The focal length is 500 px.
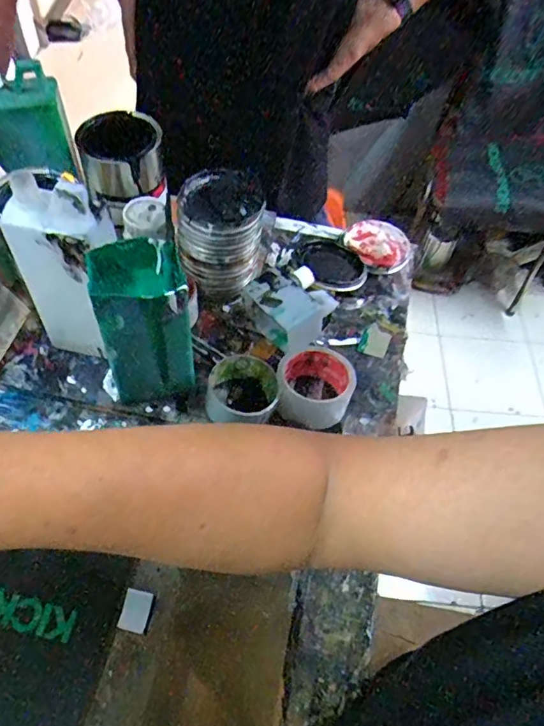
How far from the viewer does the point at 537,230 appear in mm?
2034

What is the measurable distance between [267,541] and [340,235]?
61.9 centimetres

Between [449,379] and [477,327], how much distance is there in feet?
0.93

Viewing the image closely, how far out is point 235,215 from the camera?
0.61 metres

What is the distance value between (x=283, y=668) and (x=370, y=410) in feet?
1.04

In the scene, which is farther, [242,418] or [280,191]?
[280,191]

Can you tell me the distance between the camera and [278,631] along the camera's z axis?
469 millimetres

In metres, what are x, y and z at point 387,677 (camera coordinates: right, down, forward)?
(0.106, 0.288, 0.438)

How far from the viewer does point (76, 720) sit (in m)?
0.40

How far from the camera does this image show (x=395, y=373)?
26.84 inches

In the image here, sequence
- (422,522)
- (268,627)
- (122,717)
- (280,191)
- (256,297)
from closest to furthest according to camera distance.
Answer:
1. (422,522)
2. (122,717)
3. (268,627)
4. (256,297)
5. (280,191)

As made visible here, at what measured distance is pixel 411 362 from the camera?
5.869 ft

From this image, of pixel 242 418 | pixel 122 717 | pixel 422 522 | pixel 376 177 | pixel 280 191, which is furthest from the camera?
pixel 376 177

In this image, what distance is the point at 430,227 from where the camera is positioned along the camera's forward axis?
2.06m

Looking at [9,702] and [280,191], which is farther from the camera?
[280,191]

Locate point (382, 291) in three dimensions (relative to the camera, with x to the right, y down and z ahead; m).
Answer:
(0.158, -0.100, 0.766)

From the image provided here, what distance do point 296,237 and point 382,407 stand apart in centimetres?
32.7

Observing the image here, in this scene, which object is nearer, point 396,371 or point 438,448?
point 438,448

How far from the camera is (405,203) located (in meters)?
1.96

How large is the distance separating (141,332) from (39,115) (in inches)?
13.56

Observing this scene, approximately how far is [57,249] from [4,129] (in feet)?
0.82

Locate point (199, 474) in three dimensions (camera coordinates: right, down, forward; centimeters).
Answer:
(-3.8, 5.9, 25.3)

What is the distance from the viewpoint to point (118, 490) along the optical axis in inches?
8.78
